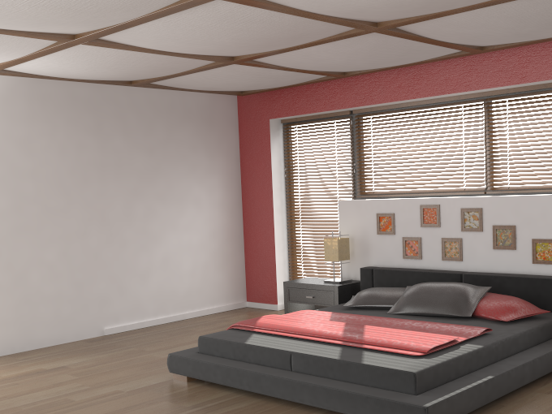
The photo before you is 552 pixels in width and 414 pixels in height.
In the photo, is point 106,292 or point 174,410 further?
point 106,292

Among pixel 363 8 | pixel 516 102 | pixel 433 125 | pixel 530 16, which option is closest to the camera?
pixel 363 8

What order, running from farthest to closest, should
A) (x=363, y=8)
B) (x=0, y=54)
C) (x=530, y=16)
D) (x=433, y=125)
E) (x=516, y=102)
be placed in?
1. (x=433, y=125)
2. (x=516, y=102)
3. (x=0, y=54)
4. (x=530, y=16)
5. (x=363, y=8)

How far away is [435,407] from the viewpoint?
3.69 metres

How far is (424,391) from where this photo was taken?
154 inches

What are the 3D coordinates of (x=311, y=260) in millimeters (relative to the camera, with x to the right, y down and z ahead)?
(383, 578, 7793)

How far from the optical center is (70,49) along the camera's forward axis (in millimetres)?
5122

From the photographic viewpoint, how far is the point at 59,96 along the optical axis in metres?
6.65

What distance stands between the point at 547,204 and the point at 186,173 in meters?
3.71

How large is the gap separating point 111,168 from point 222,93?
4.74 ft

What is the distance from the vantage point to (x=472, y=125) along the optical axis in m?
6.40

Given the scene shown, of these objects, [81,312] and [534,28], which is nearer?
[534,28]

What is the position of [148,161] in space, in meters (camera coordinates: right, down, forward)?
(-1.30, -0.45, 7.34)

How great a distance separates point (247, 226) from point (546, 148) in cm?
348

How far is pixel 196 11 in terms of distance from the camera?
13.7ft

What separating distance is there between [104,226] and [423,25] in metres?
3.66

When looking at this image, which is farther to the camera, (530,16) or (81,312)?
(81,312)

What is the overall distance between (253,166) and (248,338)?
3.43 m

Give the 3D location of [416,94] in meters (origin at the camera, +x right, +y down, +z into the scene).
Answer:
(1.27, -1.02, 6.58)

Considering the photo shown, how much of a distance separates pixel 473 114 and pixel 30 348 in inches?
175

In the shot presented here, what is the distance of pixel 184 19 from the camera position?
431 cm

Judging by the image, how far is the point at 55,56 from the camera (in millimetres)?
5272

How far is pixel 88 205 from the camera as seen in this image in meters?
6.84
